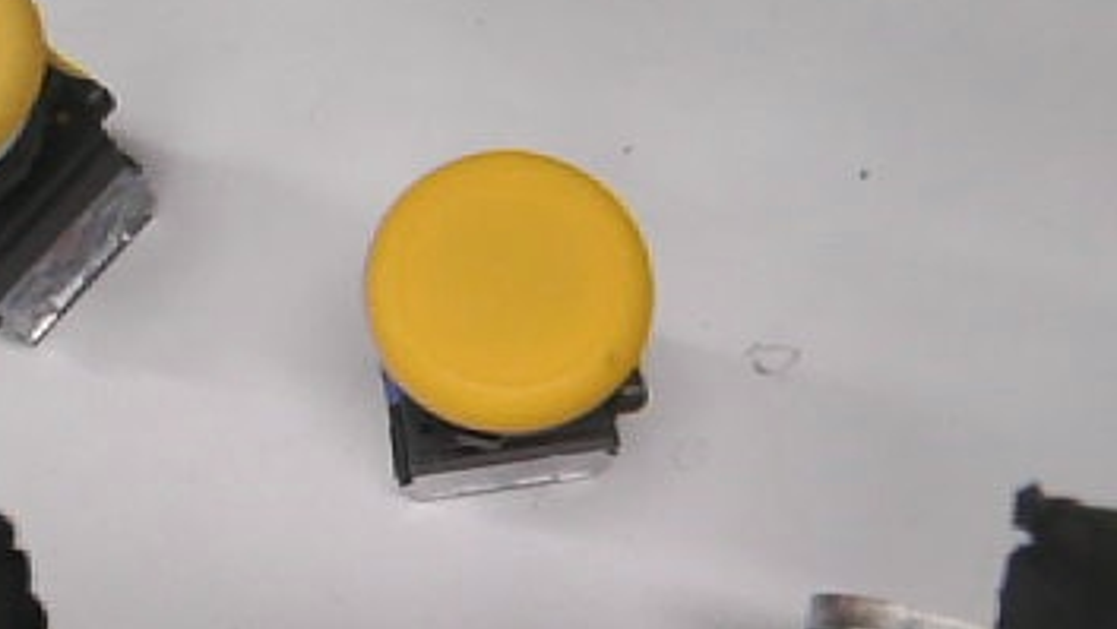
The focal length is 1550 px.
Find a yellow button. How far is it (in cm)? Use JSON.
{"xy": [507, 270], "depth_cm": 20.3}
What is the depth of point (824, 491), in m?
0.27
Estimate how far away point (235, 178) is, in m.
0.28
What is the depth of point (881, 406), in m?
0.27
